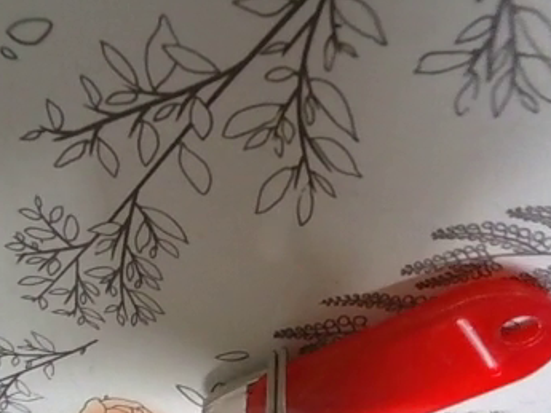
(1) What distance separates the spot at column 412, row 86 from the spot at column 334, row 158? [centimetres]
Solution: 1.2 centimeters
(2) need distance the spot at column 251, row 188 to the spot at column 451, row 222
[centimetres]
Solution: 2.5 centimeters
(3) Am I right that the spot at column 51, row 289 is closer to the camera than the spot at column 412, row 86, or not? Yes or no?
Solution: no
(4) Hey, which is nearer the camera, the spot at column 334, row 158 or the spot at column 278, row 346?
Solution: the spot at column 334, row 158
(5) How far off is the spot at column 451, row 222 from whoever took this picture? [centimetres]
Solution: 7.8 centimeters
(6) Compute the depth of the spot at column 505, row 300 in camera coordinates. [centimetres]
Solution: 8.2 centimeters
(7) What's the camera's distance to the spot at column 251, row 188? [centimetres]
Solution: 7.7 centimeters
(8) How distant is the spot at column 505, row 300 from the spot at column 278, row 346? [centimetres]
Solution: 3.4 centimeters
